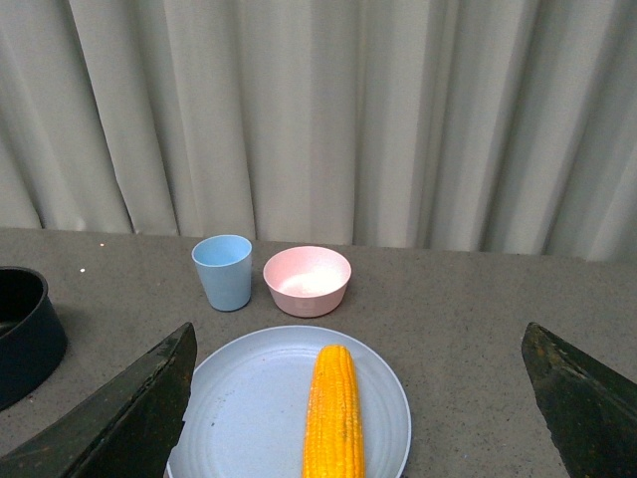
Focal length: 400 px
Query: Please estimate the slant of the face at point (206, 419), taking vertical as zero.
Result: 68 degrees.
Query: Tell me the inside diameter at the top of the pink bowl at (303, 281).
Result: 0.112 m.
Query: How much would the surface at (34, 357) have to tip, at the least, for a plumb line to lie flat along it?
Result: 6 degrees.
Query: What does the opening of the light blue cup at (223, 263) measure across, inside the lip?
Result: 0.070 m.
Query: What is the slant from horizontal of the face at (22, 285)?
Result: 84 degrees.
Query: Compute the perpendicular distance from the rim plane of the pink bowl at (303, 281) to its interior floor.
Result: 0.045 m.
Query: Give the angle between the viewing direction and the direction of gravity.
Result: 60 degrees.
